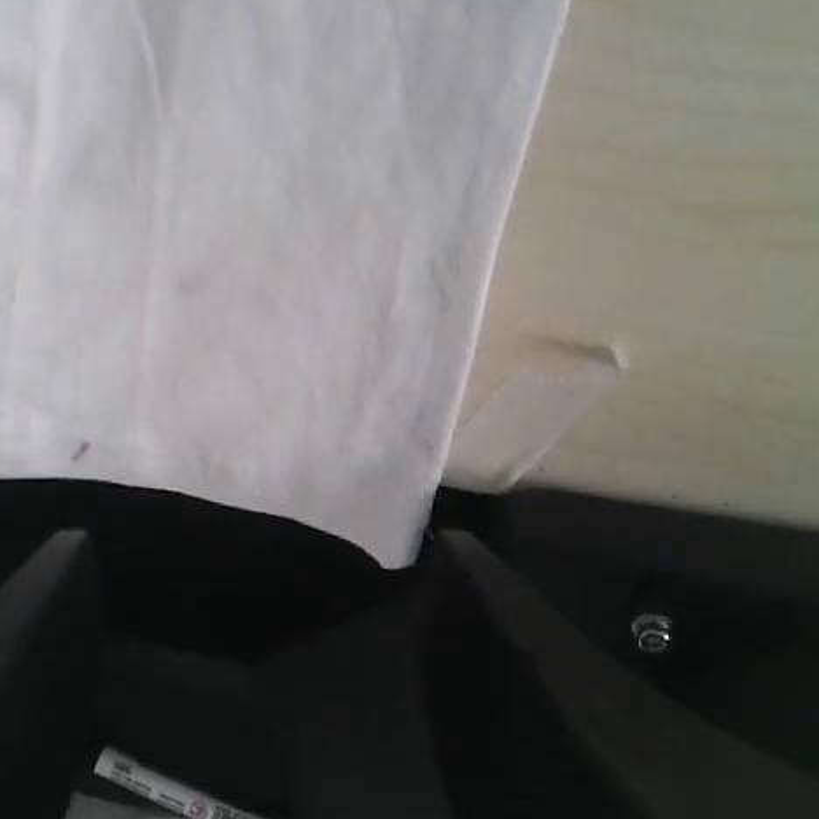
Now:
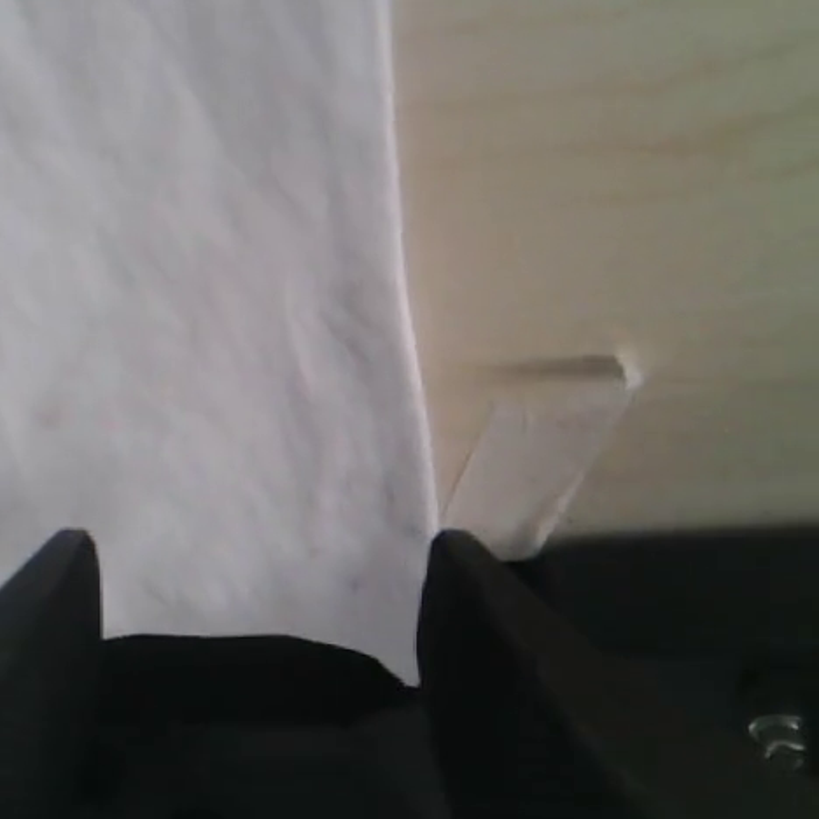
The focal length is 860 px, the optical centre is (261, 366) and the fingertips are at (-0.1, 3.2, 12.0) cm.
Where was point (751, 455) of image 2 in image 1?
[681, 449]
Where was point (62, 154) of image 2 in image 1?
[287, 91]
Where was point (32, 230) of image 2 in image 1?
[241, 138]
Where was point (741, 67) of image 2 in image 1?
[755, 166]
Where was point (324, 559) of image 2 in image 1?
[349, 457]
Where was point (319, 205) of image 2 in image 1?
[459, 181]
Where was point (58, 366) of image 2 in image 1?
[213, 246]
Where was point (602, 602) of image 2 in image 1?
[550, 525]
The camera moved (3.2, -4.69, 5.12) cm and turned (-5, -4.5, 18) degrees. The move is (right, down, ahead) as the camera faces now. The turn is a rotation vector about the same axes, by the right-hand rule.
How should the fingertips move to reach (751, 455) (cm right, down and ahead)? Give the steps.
Match in image 1: (681, 449)
Lens distortion: small
Corrected for the turn = (681, 449) rotated by (5, 4.5, -18) degrees = (762, 226)
Shift in y = 226 - 455 = -229 px
Pixels from centre = 226 - 366 = -140 px
Depth = (focal length × move down - pixels from centre × move ahead) / shift = (860 × (-4.69) - (-140) × 5.12) / (-229) = (-4033.4 - (-716.8)) / (-229) = -3316.6 / (-229) = 14.5 cm
Right of the camera = (x - centre x) × depth / focal length = (751 - 261) × 14.5 / 860 = 8.3 cm
Down from the camera = (y - centre y) × depth / focal length = (455 - 366) × 14.5 / 860 = 1.5 cm
Offset = (right, down, depth) - fingertips = (8.3, 1.5, 14.5) - (-0.1, 3.2, 12.0) = (8.4, -1.7, 2.5) cm
Is that point where the fingertips would close? no
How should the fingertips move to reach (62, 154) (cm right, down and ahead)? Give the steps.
Match in image 1: (287, 91)
Lens distortion: small
Corrected for the turn = (287, 91) rotated by (5, 4.5, -18) degrees = (254, 1)
Shift in x = 254 - 62 = 192 px
Pixels from centre = 254 - 261 = -7 px
Depth = (focal length × move right - pixels from centre × move ahead) / shift = (860 × 3.2 - (-7) × 5.12) / 192 = (2752 - (-35.84)) / 192 = 2787.84 / 192 = 14.5 cm
Right of the camera = (x - centre x) × depth / focal length = (62 - 261) × 14.5 / 860 = -3.4 cm
Down from the camera = (y - centre y) × depth / focal length = (154 - 366) × 14.5 / 860 = -3.6 cm
Offset = (right, down, depth) - fingertips = (-3.4, -3.6, 14.5) - (-0.1, 3.2, 12.0) = (-3.3, -6.8, 2.5) cm
Is that point where the fingertips would close? no
